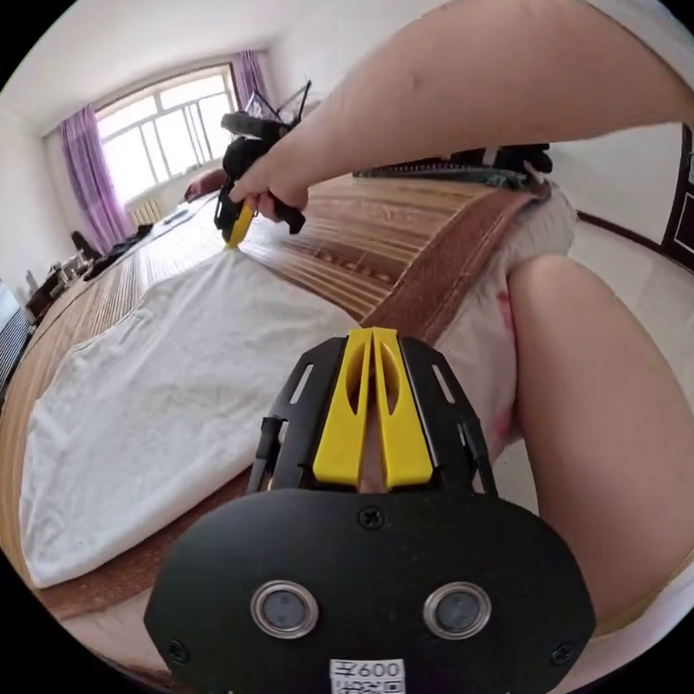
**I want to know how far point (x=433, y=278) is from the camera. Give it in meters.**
about 0.242 m

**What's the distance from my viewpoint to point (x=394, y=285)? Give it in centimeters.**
about 24.7 cm

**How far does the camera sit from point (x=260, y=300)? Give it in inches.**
about 11.5 in

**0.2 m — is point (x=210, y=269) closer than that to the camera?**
no

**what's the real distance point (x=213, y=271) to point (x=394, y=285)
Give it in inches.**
about 13.6 in

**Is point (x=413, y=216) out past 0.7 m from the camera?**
no

